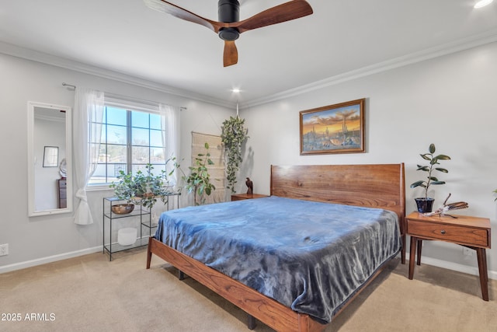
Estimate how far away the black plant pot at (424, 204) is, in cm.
267.8
